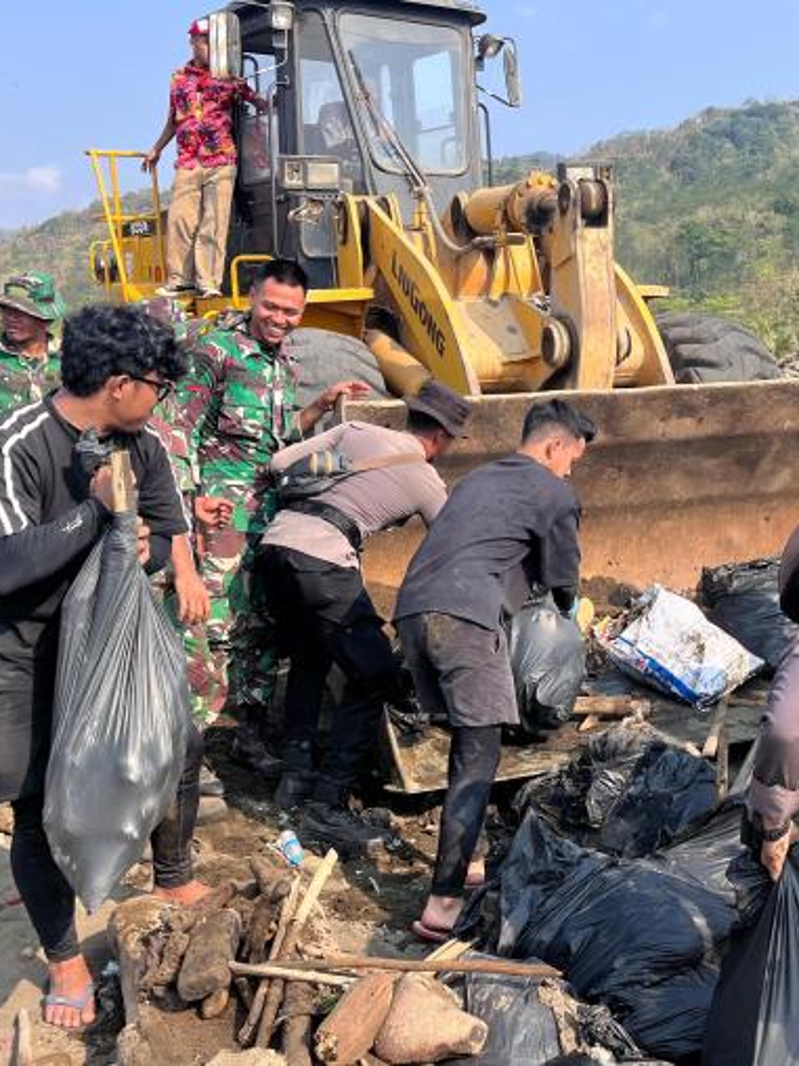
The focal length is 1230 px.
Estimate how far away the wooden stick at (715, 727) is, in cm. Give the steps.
Opposite edges: (723, 697), (708, 757)
Physical size ≈ 22.3 cm
Size in the image = √((723 − 708)² + (757 − 697)²) = 62 px
Depth = focal length × physical size / size in the image = 1230 × 22.3 / 62 = 442.4 cm
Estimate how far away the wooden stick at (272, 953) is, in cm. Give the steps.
Opposite edges: (302, 872), (243, 1045)
Physical size ≈ 40.7 cm
Size in the image = √((302 − 243)² + (1045 − 872)²) = 183 px
Depth = focal length × physical size / size in the image = 1230 × 40.7 / 183 = 273.6 cm
